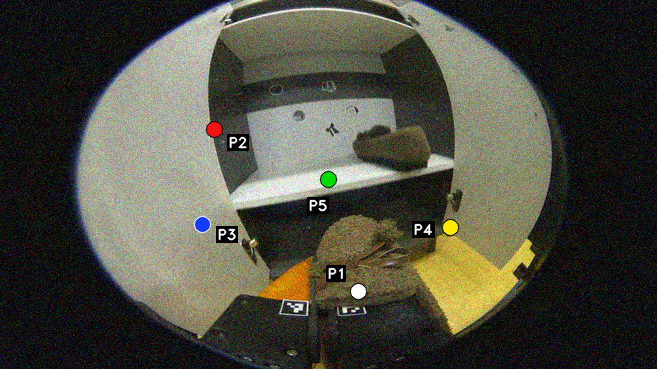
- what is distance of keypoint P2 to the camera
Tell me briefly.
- The distance between the lens and keypoint P2 is 232 mm.
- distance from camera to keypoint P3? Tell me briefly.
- Seen from the camera, keypoint P3 lies at a depth of 141 mm.
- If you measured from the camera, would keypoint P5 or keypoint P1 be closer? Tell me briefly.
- Looking at keypoint P5 and keypoint P1, the camera sits closer to keypoint P1.
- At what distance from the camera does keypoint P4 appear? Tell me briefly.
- The distance from the camera to keypoint P4 is 318 mm.
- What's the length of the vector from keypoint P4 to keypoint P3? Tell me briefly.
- Between keypoint P4 and keypoint P3, the distance is 494 mm.
